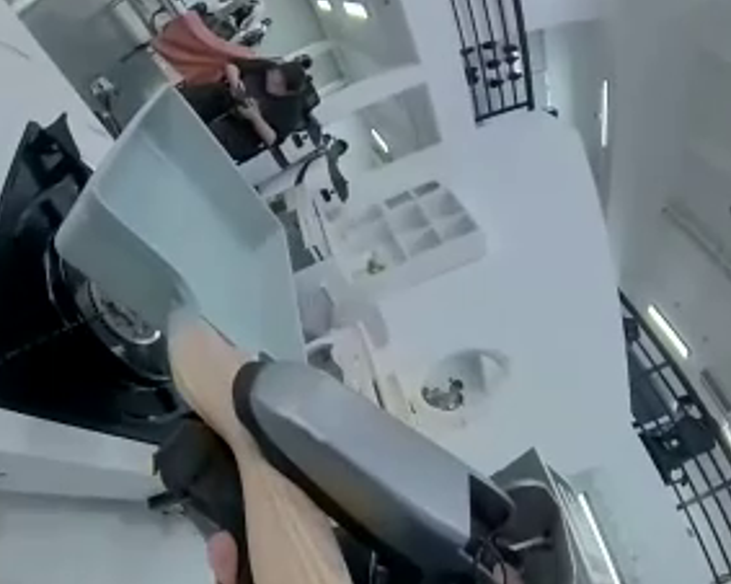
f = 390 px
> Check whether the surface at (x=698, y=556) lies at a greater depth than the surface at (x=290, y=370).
yes
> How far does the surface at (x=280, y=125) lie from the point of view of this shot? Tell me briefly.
8.7 feet.
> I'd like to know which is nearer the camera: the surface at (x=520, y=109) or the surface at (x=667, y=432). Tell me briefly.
The surface at (x=667, y=432), I think.
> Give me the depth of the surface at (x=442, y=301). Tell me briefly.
Around 10.0 feet.
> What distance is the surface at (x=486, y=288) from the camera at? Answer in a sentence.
I'd estimate 9.8 feet.
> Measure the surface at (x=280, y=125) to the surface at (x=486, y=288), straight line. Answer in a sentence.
It comes to 6.0 feet.
